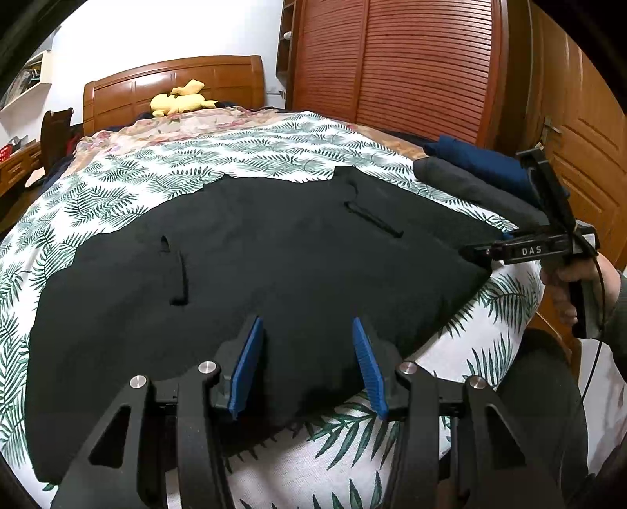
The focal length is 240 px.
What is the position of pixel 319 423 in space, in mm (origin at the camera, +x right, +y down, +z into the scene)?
(6, 86, 113)

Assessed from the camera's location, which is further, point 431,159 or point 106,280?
point 431,159

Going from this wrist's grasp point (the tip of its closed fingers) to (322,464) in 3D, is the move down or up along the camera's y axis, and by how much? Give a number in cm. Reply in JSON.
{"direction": "down", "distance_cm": 7.0}

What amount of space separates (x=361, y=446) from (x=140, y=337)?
139mm

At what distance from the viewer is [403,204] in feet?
0.89

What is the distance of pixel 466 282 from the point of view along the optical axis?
0.590 ft

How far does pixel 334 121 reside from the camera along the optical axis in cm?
81.9

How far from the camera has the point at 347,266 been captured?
17.7cm

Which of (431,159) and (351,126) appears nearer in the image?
(431,159)

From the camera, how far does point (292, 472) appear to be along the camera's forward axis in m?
0.09

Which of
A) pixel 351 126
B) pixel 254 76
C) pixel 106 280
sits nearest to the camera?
pixel 106 280

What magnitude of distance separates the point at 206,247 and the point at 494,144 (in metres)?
0.88

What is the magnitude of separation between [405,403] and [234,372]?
0.06 m

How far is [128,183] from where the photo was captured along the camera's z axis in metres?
0.38

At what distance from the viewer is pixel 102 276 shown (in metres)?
0.14

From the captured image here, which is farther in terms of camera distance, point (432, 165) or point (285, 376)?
point (432, 165)

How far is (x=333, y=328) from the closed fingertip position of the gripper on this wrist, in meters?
0.01

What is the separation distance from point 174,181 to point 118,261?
0.938 feet

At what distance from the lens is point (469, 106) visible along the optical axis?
0.54 meters

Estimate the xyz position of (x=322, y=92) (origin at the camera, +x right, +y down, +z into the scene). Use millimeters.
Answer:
(79, -974, 1120)

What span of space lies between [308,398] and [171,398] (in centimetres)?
6.5

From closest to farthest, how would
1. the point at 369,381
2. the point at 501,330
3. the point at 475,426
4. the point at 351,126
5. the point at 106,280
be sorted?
1. the point at 475,426
2. the point at 369,381
3. the point at 106,280
4. the point at 501,330
5. the point at 351,126

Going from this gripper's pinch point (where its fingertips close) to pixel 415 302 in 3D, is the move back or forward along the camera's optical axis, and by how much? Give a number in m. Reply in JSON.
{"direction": "forward", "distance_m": 0.026}

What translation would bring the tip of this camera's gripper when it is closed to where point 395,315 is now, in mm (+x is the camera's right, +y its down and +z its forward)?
(56, -3, 15)

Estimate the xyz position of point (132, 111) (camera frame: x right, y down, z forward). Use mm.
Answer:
(-1134, -1000, 1017)

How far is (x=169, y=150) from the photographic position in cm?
57.2

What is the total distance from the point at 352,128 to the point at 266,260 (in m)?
0.79
